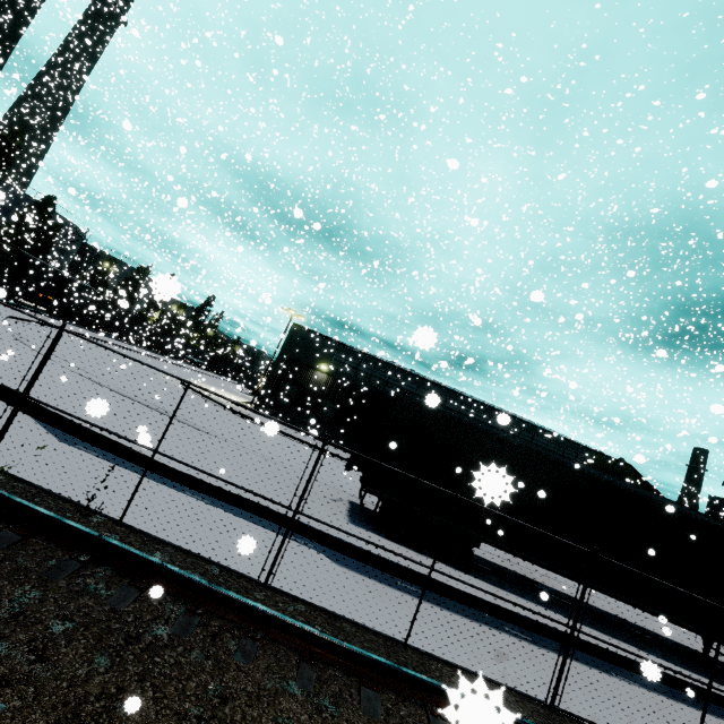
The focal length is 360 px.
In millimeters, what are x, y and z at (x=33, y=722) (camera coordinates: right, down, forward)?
(-1950, 2138, 2148)

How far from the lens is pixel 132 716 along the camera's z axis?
2420mm

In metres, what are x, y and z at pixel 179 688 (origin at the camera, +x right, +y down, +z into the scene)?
(-1.39, 2.49, 2.76)

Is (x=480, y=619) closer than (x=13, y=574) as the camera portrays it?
No

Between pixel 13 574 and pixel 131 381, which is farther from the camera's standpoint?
pixel 131 381

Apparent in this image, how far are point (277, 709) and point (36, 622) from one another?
6.59ft

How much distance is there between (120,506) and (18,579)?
2.44m

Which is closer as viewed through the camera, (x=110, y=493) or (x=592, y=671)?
(x=110, y=493)

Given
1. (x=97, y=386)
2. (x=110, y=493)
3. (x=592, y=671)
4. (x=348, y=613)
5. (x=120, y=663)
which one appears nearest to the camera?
(x=120, y=663)

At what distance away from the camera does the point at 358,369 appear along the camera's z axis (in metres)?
29.8

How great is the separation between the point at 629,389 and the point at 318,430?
21.6 metres

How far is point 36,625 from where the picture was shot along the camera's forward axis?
2.79 metres

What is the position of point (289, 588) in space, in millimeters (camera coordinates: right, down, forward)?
(-1032, 3209, 5121)

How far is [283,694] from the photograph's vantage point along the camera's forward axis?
10.2ft

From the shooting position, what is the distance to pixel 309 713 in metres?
3.03

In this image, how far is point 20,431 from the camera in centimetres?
662

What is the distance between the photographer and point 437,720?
11.5ft

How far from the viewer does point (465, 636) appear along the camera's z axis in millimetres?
6297

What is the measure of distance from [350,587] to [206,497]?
13.4 feet

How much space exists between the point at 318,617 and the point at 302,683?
1335 mm

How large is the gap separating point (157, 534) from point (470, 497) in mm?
7189

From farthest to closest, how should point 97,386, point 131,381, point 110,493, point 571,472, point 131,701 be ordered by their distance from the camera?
1. point 131,381
2. point 97,386
3. point 571,472
4. point 110,493
5. point 131,701

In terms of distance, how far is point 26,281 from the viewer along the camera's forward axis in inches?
1369
